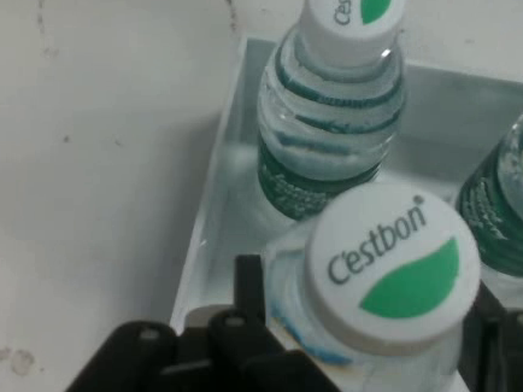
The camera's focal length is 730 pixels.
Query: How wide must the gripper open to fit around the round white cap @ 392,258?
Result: 1.3 in.
